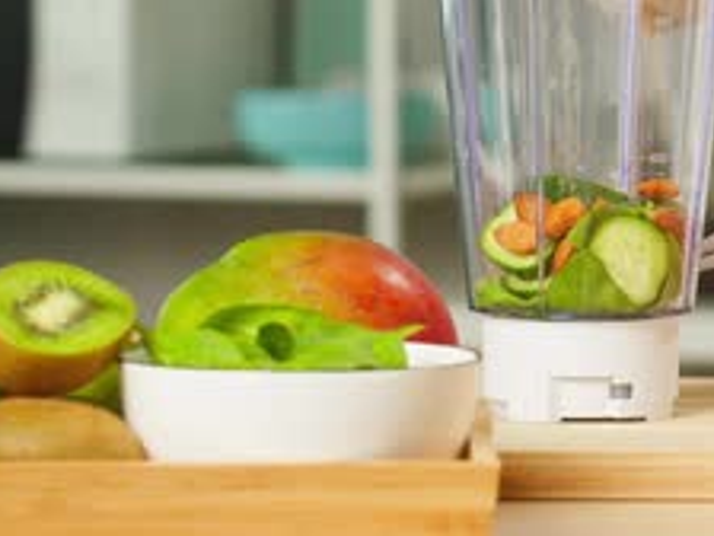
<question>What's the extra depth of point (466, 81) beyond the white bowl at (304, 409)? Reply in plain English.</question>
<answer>In this image, point (466, 81) is behind the white bowl at (304, 409) by roughly 0.31 m.</answer>
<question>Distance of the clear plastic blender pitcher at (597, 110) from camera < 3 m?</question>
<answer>Yes.</answer>
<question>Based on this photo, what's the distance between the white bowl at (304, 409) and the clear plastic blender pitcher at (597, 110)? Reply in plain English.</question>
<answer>The direct distance between the white bowl at (304, 409) and the clear plastic blender pitcher at (597, 110) works out to 0.33 m.</answer>
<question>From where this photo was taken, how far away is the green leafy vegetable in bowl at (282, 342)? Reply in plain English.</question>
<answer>The green leafy vegetable in bowl at (282, 342) appears at a camera distance of 1.72 m.</answer>
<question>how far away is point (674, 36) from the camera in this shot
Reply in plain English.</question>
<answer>The z-distance from the camera to point (674, 36) is 1.97 m.</answer>
